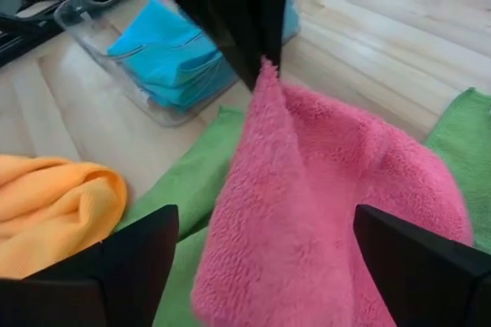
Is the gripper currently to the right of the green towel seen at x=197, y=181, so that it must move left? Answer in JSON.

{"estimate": true}

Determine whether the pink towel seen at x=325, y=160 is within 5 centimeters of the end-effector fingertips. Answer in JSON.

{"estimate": false}

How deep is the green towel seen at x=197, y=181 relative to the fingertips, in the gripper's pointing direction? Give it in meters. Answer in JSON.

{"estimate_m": 0.14}

